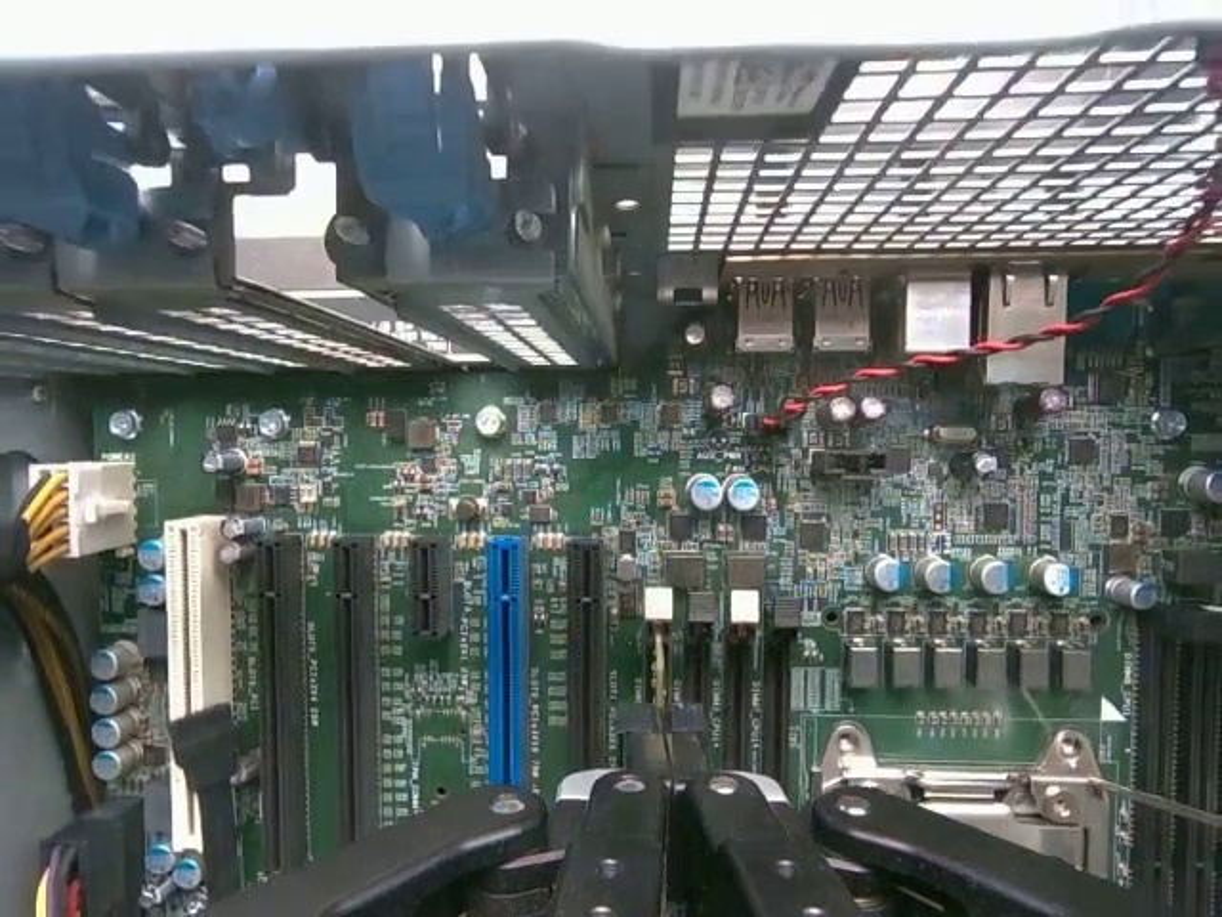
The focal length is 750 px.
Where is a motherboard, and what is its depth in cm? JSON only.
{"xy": [472, 568], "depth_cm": 19.9}
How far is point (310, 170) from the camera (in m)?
0.087
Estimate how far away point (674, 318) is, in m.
0.183
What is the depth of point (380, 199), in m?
0.077
